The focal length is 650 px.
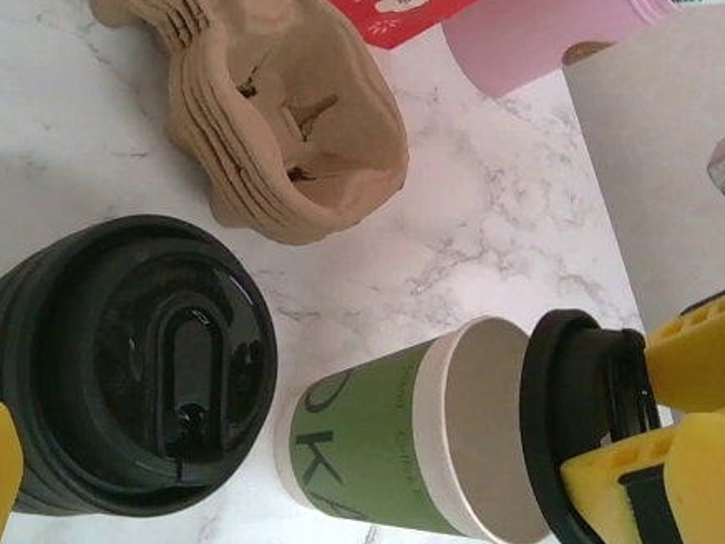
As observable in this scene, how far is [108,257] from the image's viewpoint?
0.17 meters

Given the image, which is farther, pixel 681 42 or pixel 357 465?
pixel 681 42

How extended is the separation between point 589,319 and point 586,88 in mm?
573

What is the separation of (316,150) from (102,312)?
7.23 inches

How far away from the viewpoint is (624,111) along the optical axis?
73.2 centimetres

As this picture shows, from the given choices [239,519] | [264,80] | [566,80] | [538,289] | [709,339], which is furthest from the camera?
[566,80]

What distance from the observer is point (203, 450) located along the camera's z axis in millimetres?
185

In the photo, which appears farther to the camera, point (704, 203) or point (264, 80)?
point (704, 203)

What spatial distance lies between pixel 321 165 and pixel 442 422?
15.3 cm

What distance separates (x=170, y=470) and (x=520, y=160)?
465 mm

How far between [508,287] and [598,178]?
1.071 feet

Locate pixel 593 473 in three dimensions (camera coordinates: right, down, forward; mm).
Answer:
(70, 61, 202)

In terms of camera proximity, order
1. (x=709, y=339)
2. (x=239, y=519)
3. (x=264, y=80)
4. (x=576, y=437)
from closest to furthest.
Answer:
(x=576, y=437), (x=709, y=339), (x=239, y=519), (x=264, y=80)

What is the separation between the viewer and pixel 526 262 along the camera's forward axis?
53.1 centimetres

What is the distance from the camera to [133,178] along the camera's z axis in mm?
285

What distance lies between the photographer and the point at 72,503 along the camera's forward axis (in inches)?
7.02

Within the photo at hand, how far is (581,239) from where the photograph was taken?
61.9 cm

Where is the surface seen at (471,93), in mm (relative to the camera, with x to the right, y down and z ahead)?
(91, -148, 537)

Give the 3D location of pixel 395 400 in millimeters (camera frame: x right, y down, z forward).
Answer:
(12, 48, 247)

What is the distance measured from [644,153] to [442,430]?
1.975 ft

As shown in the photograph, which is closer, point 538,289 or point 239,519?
point 239,519

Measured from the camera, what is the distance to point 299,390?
327 mm

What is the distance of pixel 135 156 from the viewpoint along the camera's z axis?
28.9cm
